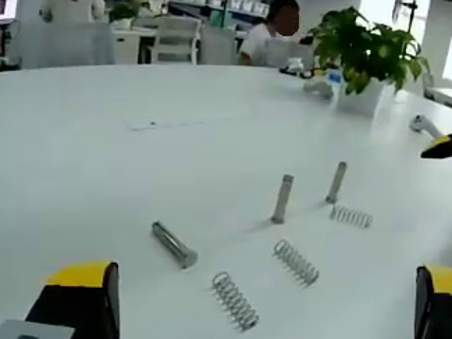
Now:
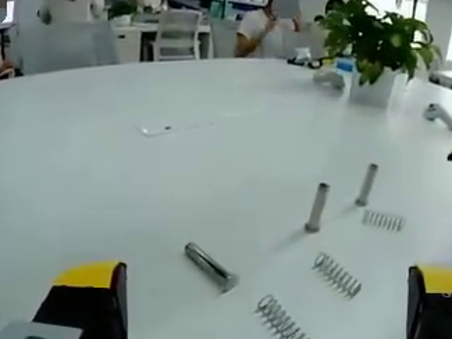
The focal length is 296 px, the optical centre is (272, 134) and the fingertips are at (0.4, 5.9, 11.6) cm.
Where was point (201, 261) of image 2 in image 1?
[166, 240]
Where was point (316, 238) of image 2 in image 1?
[281, 229]
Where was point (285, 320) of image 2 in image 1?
[238, 299]
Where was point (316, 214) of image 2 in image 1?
[281, 206]
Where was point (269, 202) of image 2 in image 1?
[239, 194]
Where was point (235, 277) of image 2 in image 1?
[194, 255]
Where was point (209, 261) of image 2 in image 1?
[172, 241]
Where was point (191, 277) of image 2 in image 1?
[154, 253]
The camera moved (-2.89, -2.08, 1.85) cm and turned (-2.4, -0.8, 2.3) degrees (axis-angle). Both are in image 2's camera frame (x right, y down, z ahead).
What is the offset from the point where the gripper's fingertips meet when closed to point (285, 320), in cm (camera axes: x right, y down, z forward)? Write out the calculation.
Same point in image 1: (238, 299)
Lens distortion: too large to triangulate
Estimated depth: about 20.1 cm
Right of the camera: about 1.0 cm
Down from the camera: about 14.8 cm
From the fingertips = (right, down, depth) - fingertips = (1.0, 14.8, 20.1) - (0.4, 5.9, 11.6) = (0.6, 8.9, 8.5) cm
Between the fingers? no
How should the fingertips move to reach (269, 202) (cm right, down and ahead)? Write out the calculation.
Same point in image 1: (239, 194)
Lens distortion: small
Corrected for the turn = (239, 194) rotated by (2.4, 0.8, -2.3) degrees = (246, 182)
Shift in x = 246 - 269 = -23 px
Pixels from centre = 246 - 272 = -26 px
Depth = (focal length * move right - pixels from centre * move ahead) / shift = (296 * (-2.89) - (-26) * 1.85) / (-23) = (-855.44 - (-48.1)) / (-23) = -807.34 / (-23) = 35.1 cm
Right of the camera = (x - centre x) * depth / focal length = (269 - 272) * 35.1 / 296 = -0.4 cm
Down from the camera = (y - centre y) * depth / focal length = (202 - 134) * 35.1 / 296 = 8.1 cm
From the fingertips = (right, down, depth) - fingertips = (-0.4, 8.1, 35.1) - (0.4, 5.9, 11.6) = (-0.8, 2.2, 23.5) cm
Between the fingers? no
